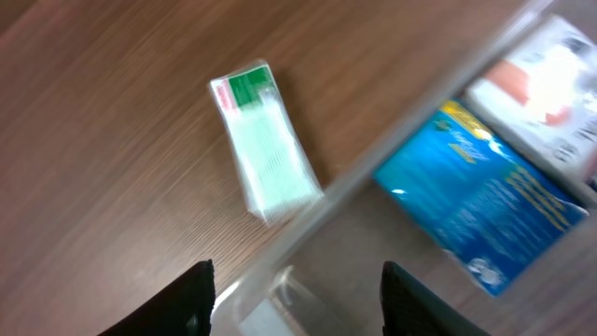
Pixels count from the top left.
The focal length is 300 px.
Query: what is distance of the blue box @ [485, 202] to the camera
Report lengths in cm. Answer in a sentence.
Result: The z-distance from the camera to the blue box @ [485, 202] is 19.9 cm.
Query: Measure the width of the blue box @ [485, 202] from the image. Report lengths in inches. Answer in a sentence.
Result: Measured across, the blue box @ [485, 202] comes to 4.3 in.
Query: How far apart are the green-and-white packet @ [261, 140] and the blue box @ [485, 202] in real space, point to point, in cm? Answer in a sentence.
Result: A straight line from the green-and-white packet @ [261, 140] to the blue box @ [485, 202] would be 16.6 cm long.
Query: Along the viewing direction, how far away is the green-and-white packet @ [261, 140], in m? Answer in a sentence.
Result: Measured from the camera, the green-and-white packet @ [261, 140] is 0.243 m away.
